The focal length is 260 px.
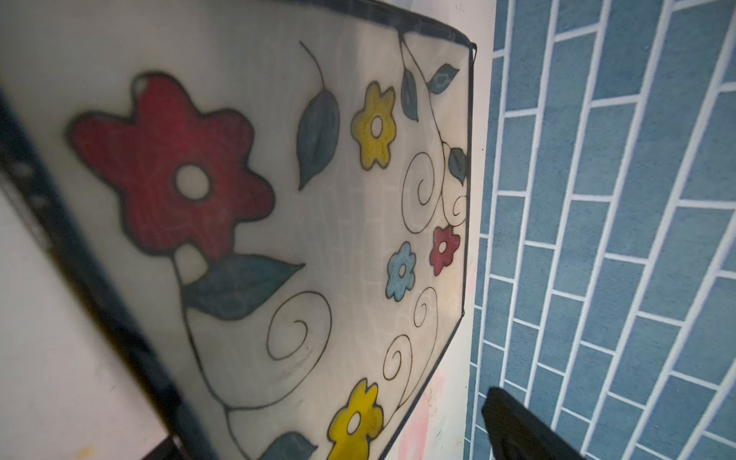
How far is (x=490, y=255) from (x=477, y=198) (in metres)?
0.105

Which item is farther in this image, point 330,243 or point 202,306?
point 330,243

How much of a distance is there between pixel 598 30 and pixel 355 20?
30.3 centimetres

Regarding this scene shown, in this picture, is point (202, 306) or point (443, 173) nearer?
point (202, 306)

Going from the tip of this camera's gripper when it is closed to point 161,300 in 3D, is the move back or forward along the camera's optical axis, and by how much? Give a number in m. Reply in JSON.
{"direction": "back", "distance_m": 0.030}

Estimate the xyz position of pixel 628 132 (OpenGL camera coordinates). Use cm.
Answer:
(27.2, 11.3, -26.0)

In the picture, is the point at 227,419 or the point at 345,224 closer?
the point at 227,419

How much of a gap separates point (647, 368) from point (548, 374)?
0.374 feet

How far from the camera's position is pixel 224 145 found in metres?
0.074

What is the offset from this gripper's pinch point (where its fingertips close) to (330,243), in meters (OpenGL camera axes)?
(-0.011, 0.054, -0.019)

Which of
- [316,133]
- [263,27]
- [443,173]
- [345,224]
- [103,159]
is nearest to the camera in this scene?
[103,159]

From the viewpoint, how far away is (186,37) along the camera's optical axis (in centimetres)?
6.3

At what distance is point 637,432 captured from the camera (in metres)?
0.345

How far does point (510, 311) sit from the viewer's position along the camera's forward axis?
408mm

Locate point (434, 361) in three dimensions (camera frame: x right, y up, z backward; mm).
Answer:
(64, -86, -215)

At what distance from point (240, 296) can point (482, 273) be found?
16.26 inches

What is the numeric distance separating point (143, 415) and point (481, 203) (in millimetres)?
406

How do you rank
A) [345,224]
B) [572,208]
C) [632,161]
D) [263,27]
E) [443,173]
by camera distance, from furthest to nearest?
[572,208] → [632,161] → [443,173] → [345,224] → [263,27]

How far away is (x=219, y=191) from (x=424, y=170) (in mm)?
124

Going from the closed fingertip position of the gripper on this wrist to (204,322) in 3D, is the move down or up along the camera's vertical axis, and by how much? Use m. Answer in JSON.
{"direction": "up", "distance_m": 0.032}

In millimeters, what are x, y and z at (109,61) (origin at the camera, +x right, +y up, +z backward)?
(-52, 38, -54)

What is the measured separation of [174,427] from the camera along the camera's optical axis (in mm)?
69

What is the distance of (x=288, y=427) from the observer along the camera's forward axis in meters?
0.106

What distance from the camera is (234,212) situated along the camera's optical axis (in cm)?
7.9

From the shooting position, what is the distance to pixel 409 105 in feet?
0.455

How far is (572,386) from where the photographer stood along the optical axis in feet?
1.258

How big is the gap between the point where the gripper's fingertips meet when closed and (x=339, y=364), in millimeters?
36
